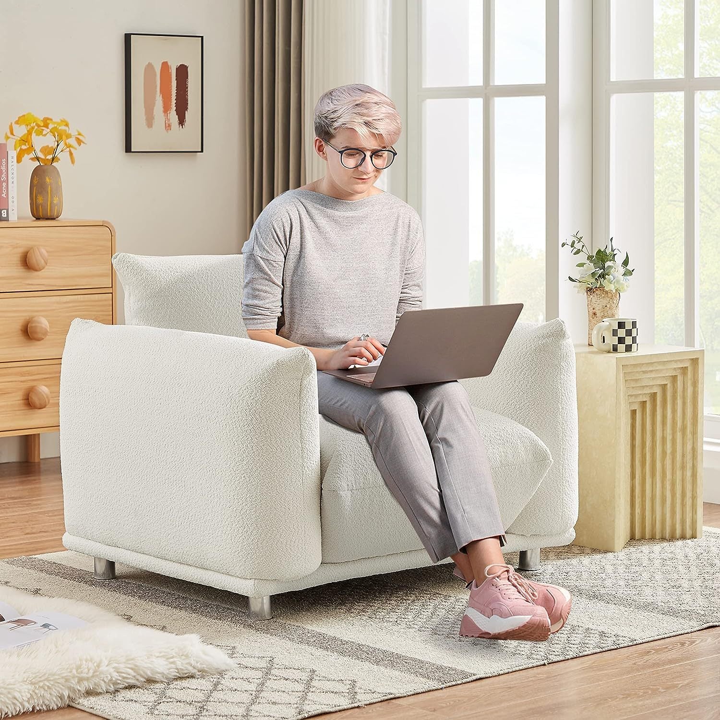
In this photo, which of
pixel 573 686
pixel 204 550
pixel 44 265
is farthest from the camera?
pixel 44 265

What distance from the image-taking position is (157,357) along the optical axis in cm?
435

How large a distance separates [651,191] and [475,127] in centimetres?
84

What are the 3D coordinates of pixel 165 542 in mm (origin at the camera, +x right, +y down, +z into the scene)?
(-403, 378, 4346)

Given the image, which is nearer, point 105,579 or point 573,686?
point 573,686

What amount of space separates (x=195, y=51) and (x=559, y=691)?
4730 millimetres

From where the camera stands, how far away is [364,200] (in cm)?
475

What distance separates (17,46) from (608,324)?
2.82 meters

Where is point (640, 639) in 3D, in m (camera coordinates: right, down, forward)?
(0.53, 0.53, 3.97)

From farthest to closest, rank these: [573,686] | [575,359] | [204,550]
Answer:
[575,359] → [204,550] → [573,686]

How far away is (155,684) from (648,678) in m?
0.85

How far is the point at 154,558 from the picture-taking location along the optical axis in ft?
14.6

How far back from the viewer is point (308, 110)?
7.55m

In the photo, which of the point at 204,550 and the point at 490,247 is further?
the point at 490,247

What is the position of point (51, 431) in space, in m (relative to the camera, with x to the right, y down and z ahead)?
(-1.03, 0.24, 6.95)

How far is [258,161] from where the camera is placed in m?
7.94

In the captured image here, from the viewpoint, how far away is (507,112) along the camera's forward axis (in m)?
7.10

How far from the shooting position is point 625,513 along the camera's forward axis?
17.4 feet

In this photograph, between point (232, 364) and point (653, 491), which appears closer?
point (232, 364)

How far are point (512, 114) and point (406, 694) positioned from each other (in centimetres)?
390

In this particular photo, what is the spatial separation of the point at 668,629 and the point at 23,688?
1343mm

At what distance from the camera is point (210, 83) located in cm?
793

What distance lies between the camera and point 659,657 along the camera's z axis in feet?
12.5
